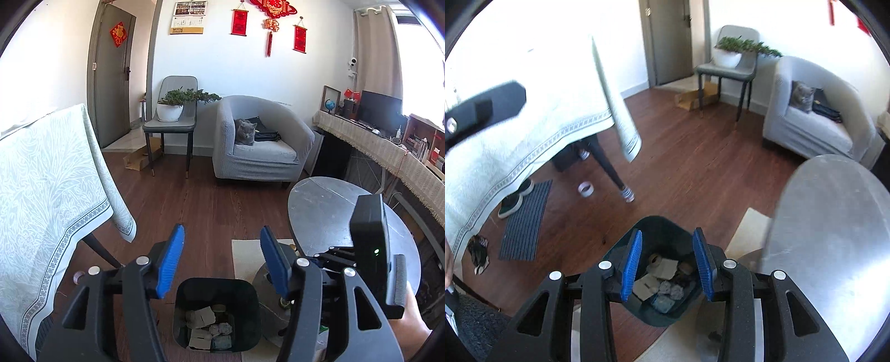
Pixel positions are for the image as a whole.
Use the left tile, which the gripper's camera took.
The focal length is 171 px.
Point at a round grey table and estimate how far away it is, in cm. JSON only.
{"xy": [328, 206], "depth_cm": 36.9}
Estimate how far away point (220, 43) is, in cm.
119.4
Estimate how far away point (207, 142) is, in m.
1.72
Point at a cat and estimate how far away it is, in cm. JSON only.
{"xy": [244, 134], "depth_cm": 105.6}
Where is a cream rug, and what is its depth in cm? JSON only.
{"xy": [244, 256], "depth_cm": 81.8}
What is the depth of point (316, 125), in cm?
159.1
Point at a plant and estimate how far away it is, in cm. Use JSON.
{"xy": [176, 97], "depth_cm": 110.3}
